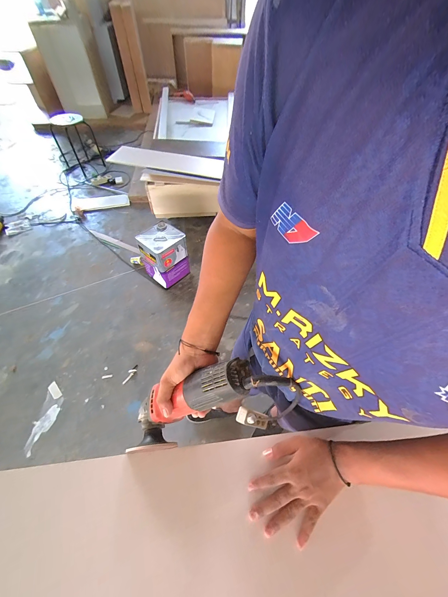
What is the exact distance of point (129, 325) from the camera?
1476 mm

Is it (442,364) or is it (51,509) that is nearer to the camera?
(442,364)

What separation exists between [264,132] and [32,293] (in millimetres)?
1967

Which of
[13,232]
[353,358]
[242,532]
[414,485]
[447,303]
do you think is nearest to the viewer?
[447,303]

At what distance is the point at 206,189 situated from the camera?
5.812ft

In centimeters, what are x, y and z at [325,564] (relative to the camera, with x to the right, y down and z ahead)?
(14.7, 38.5, 34.1)

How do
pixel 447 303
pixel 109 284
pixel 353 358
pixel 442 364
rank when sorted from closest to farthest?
pixel 447 303, pixel 442 364, pixel 353 358, pixel 109 284

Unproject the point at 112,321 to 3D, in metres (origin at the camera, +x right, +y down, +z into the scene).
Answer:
(-0.695, 0.145, 1.477)

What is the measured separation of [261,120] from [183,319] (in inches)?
52.87

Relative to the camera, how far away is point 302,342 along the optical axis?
291 mm

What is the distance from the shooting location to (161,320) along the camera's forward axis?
1492mm

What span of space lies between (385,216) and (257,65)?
0.14m

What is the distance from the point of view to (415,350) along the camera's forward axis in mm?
182

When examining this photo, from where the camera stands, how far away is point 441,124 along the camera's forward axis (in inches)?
4.74

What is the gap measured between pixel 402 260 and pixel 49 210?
2.81 meters

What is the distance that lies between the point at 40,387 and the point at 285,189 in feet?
5.04

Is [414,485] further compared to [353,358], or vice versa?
[414,485]

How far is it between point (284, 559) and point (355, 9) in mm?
576

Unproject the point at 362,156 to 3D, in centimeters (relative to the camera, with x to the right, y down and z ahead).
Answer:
(8.8, -9.1, 15.1)

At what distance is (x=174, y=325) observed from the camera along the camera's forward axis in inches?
57.13

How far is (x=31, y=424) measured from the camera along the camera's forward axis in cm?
114.2

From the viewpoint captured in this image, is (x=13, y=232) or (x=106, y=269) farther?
(x=13, y=232)

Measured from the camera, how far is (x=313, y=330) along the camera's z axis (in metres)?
0.26
